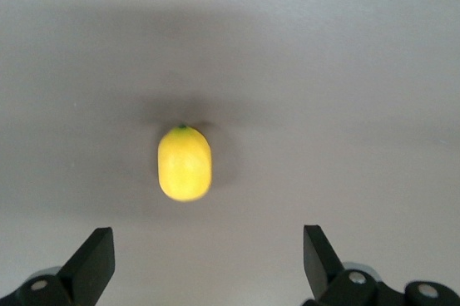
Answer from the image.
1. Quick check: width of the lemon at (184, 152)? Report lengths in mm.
59 mm.
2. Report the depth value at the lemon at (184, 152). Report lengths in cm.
34.6 cm.
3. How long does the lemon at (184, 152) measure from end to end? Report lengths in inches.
3.4 in.
